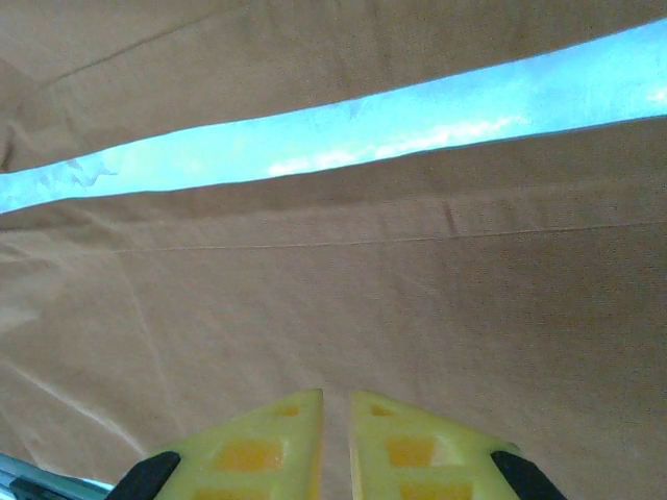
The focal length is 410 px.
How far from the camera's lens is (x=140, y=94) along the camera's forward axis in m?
0.197

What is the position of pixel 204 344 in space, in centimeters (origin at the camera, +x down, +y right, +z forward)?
(5.2, -7.5, 23.7)

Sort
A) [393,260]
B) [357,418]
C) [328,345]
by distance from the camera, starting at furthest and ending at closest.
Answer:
[328,345] > [393,260] > [357,418]

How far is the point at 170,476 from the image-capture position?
0.189 feet

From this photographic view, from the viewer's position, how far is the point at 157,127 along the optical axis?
0.650 feet

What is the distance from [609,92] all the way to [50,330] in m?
0.382

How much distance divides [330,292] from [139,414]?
8.30 inches

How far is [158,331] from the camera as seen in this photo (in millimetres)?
254

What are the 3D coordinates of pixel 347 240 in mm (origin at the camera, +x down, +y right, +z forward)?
(-6, 6, 170)

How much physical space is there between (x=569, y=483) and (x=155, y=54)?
252mm

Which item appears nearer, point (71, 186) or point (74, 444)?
point (71, 186)

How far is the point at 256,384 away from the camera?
22.7 cm

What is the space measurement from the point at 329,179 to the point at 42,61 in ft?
0.603

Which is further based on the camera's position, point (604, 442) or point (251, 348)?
point (251, 348)

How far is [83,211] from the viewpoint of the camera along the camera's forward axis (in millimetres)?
249

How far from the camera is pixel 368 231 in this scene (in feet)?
0.540

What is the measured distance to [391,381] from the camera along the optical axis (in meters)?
0.184
